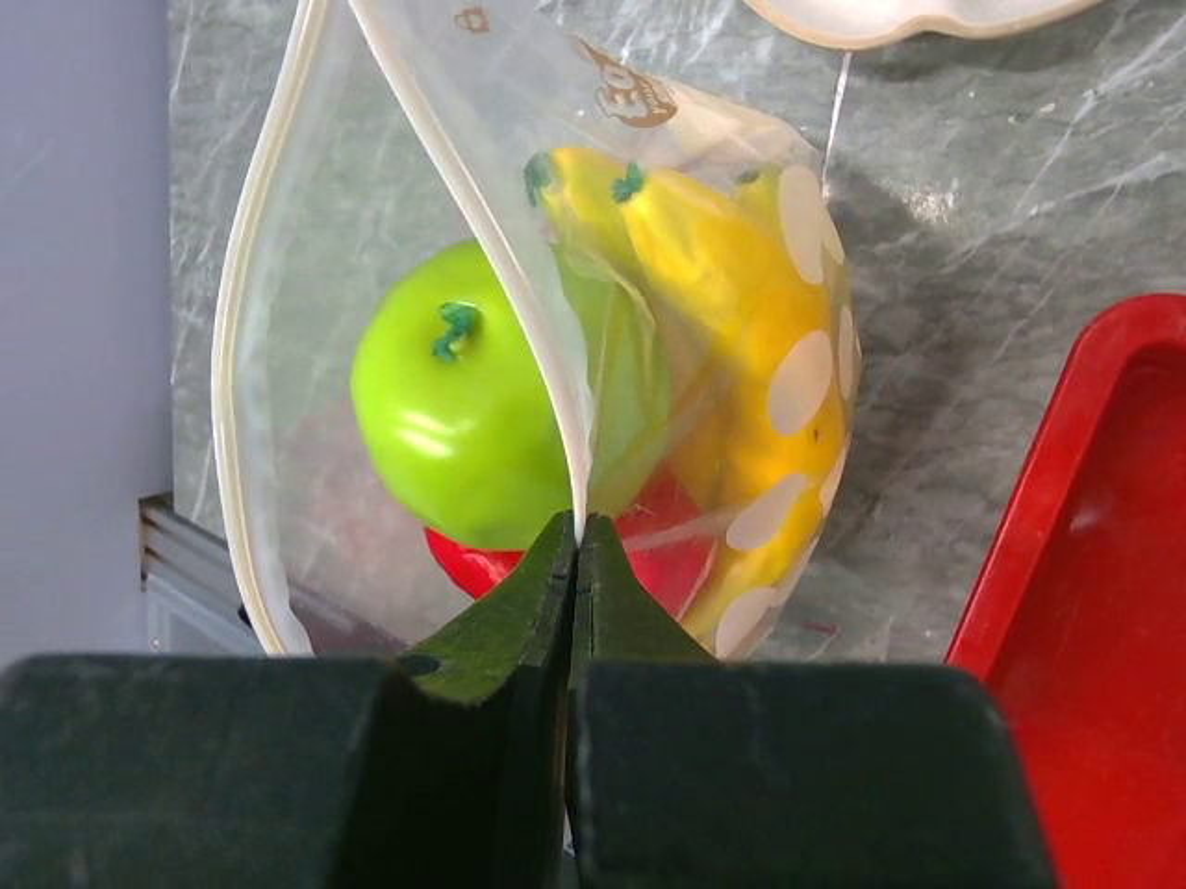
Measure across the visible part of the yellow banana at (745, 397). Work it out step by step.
True size ≈ 10.3 cm
Edge pixels: (712, 192), (775, 583)
Size in the image = √((775 - 712)² + (583 - 192)²) = 396 px
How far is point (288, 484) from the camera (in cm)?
54.6
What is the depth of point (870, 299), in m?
0.313
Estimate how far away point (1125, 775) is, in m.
0.290
